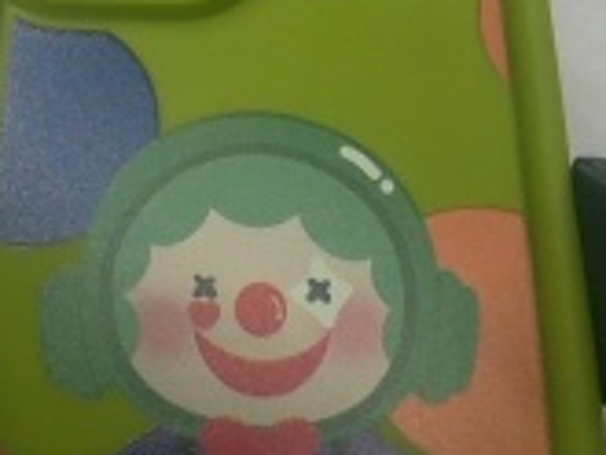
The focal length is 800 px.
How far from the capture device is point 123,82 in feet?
0.29

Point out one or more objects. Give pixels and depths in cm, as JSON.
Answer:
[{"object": "green phone case", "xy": [258, 240], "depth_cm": 8.4}]

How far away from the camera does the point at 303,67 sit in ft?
0.30

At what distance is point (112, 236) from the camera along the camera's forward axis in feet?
0.27

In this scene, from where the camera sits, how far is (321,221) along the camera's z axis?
85 millimetres

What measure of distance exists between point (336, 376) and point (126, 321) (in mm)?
22

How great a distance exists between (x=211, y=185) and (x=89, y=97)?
17 millimetres

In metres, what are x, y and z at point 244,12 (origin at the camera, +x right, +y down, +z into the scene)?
(-0.007, -0.025, 0.093)

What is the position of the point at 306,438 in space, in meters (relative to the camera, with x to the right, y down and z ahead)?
(0.000, 0.020, 0.078)

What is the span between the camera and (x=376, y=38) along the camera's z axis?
0.09 metres

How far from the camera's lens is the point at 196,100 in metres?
0.09

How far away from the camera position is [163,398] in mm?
78

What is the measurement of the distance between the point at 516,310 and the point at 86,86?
5.2 cm

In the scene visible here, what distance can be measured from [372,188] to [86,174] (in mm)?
31

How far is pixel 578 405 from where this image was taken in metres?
0.08
